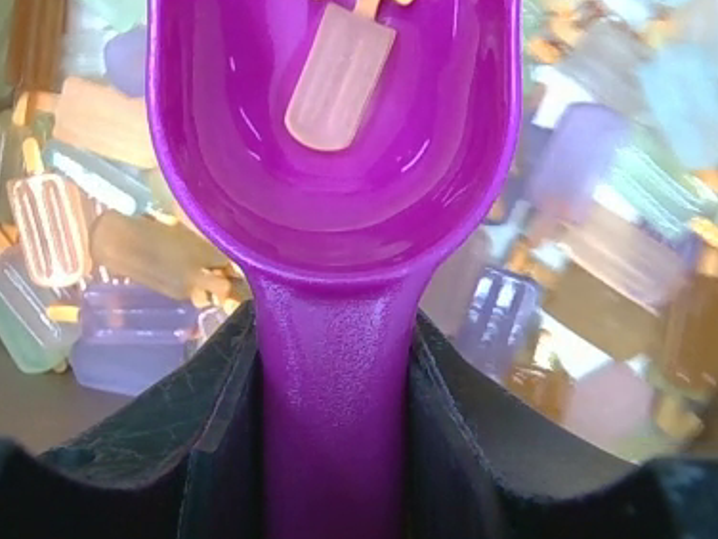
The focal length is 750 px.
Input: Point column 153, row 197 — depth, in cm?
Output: 17.2
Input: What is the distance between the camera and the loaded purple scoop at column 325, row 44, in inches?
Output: 5.1
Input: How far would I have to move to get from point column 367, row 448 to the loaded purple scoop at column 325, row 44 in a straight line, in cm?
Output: 6.8
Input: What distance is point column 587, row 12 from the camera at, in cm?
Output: 16.0
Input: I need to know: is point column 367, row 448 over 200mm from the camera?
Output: No.
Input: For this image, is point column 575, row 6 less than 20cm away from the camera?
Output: Yes.
